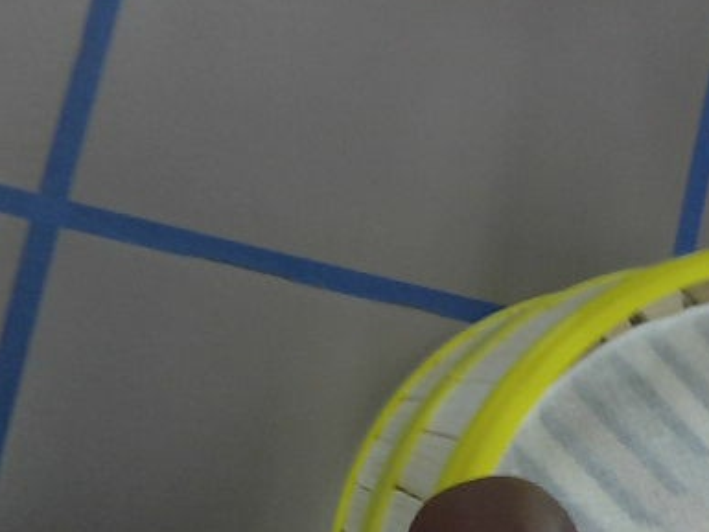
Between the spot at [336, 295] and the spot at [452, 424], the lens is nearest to the spot at [452, 424].
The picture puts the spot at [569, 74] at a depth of 35.3 centimetres.
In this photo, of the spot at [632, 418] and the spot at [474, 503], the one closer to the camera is the spot at [474, 503].
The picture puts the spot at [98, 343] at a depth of 30.6 centimetres.
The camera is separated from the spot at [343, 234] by 32.7 centimetres.
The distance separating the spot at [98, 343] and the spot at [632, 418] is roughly 18.3 centimetres.
